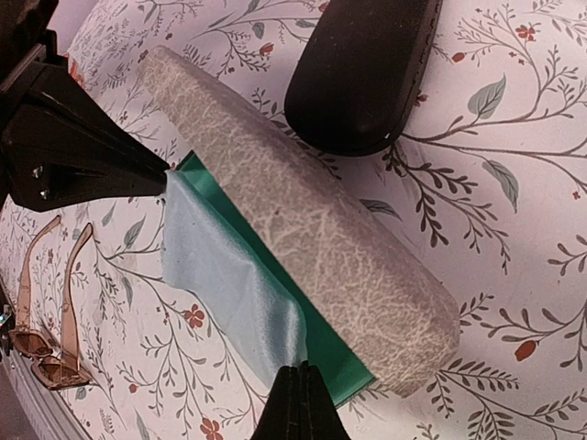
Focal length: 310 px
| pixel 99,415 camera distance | 20.2 cm. |
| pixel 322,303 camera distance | 6.3 cm. |
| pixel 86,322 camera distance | 22.8 cm. |
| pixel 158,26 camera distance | 28.7 cm. |
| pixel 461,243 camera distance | 12.6 cm. |
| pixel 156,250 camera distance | 20.2 cm. |
